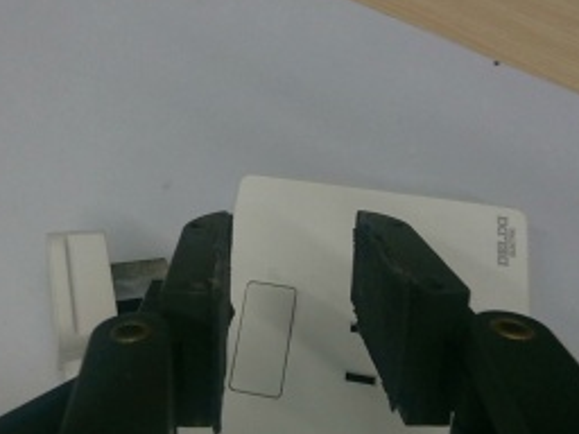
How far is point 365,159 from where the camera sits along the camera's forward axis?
179mm

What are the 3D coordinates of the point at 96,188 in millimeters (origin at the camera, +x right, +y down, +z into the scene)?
(-71, -10, 174)

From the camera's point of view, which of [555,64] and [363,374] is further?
[555,64]

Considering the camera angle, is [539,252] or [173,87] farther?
[173,87]

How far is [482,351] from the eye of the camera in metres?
0.069

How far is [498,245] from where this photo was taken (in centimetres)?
14.1

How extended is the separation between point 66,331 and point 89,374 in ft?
0.231

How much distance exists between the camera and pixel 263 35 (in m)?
0.201

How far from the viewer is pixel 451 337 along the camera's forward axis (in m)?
0.077

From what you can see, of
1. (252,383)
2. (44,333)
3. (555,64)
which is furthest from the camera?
(555,64)

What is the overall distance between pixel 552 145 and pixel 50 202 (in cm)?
18.1

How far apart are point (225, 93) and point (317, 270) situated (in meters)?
0.088

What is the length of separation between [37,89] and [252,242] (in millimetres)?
120

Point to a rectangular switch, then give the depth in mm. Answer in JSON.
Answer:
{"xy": [263, 337], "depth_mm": 131}

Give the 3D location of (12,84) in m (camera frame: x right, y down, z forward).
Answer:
(-0.113, -0.054, 0.192)

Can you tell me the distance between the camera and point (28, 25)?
20.4 centimetres

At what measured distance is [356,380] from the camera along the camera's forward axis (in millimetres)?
127

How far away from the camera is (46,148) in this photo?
7.12 inches
